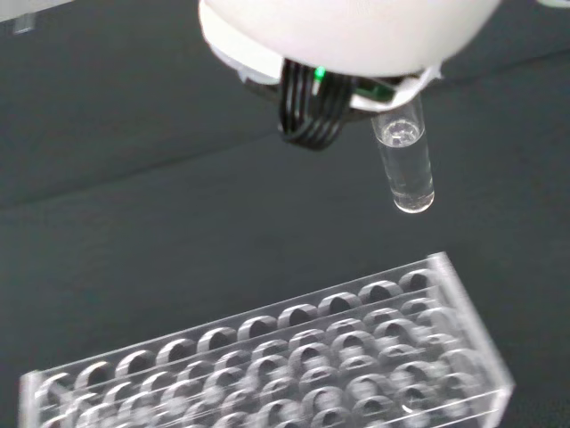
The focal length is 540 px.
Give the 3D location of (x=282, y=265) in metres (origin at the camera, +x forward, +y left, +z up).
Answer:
(0.412, 0.004, -0.038)

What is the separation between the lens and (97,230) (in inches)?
18.27

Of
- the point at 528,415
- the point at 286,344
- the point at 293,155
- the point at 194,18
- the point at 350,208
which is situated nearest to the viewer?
the point at 528,415

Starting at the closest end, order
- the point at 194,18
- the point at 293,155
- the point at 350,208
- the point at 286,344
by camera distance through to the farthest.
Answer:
the point at 286,344, the point at 350,208, the point at 293,155, the point at 194,18

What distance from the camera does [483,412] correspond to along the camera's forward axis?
321 millimetres

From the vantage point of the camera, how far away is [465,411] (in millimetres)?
324

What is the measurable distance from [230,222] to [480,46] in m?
0.29

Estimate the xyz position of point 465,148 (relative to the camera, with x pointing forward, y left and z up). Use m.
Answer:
(0.446, -0.145, 0.054)

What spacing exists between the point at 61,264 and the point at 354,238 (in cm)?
24.0

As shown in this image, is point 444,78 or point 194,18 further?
point 194,18

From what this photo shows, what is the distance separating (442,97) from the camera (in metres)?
0.48

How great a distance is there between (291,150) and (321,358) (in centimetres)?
19.4

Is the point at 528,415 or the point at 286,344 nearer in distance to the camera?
the point at 528,415

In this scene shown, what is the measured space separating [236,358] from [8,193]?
0.952 ft

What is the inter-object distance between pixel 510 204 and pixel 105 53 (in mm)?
458

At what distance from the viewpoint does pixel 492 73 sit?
19.28 inches

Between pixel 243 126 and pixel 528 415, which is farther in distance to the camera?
pixel 243 126

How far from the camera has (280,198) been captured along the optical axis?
450 millimetres

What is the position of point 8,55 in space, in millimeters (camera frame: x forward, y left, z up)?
(647, 329, 188)

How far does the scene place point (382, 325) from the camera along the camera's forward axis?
0.37m

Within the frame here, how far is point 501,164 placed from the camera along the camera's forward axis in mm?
430

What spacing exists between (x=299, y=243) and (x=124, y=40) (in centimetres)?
35.7

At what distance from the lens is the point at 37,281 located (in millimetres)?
444
